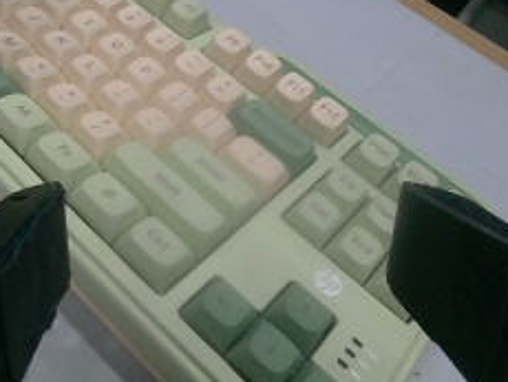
In this image, would the keyboard @ <69, 71> be right or left of the Ctrl key @ <151, 248>?
=> left
Does the Ctrl key @ <151, 248> measure more than 4.3 cm in width? True or false?
=> false
Tell me whether the Ctrl key @ <151, 248> needs to go down or up in the image to reach the keyboard @ <69, 71>.
=> up
